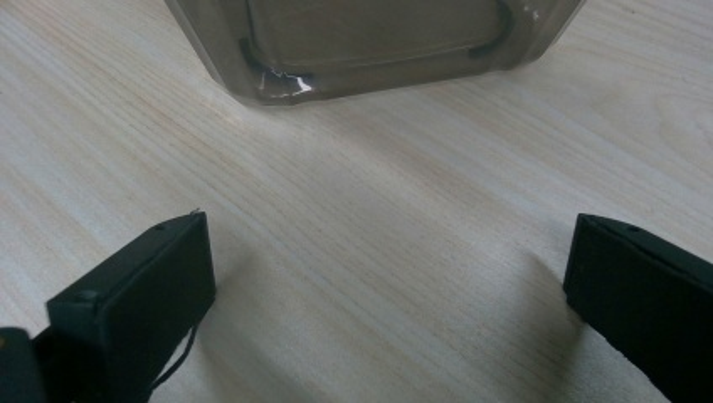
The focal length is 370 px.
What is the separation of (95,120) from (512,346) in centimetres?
14.7

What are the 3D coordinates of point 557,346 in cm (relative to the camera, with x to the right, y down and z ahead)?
(5.0, 3.6, 9.1)

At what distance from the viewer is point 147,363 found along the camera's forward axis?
0.06 m

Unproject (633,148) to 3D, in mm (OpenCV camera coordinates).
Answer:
(90, -17, 118)

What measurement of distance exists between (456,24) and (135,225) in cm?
13.4

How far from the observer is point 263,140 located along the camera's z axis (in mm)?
119

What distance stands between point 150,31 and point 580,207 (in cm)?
16.8

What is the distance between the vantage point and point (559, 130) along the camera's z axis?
0.12m

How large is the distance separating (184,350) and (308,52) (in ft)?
0.35

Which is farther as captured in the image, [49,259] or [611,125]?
[611,125]

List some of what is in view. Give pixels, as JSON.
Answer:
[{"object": "clear plastic bin", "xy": [370, 42]}]

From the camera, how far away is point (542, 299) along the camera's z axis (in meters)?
0.10

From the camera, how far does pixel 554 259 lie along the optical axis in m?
0.10

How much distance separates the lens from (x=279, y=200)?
0.11 meters

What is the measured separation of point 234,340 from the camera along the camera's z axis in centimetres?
9.1

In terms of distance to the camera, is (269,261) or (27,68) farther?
(27,68)

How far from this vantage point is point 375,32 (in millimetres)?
141

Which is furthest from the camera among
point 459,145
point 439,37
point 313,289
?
point 439,37
